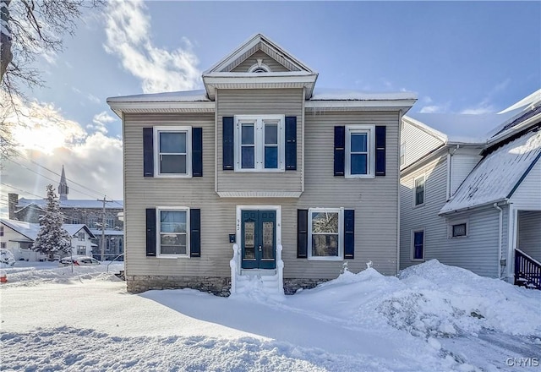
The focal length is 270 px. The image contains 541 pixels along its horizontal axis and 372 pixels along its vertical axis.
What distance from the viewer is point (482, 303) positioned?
6.51 m

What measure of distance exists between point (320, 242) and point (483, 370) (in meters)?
5.26

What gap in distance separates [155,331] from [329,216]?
6.15 meters

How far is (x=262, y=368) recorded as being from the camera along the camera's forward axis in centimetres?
357

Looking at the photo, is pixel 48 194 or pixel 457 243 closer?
pixel 457 243

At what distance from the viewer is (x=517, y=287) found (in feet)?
25.1

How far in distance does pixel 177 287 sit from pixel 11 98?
8.08 m

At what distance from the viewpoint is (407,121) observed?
14.2m

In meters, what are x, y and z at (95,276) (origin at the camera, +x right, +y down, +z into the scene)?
(-10.37, 5.40, 16.08)

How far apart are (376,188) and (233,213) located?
4.83 meters

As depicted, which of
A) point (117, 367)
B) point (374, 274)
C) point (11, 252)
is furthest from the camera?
point (11, 252)

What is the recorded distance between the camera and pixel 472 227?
9.98m

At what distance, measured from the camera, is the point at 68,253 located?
98.4 feet

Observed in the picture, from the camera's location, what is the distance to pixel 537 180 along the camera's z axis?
8.51 meters

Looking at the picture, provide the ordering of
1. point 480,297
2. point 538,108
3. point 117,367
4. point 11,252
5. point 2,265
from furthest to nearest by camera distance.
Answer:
1. point 11,252
2. point 2,265
3. point 538,108
4. point 480,297
5. point 117,367

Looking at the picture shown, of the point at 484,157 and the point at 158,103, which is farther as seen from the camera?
the point at 484,157

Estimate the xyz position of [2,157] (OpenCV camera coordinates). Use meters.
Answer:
(-11.46, -1.21, 11.59)

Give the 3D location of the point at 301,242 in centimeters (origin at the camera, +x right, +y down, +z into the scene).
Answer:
(102, 185, 891)

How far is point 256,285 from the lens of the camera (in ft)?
25.9

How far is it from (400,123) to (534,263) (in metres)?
5.70

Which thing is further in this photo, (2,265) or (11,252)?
(11,252)

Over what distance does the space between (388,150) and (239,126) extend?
4981mm

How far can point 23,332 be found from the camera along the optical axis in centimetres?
456
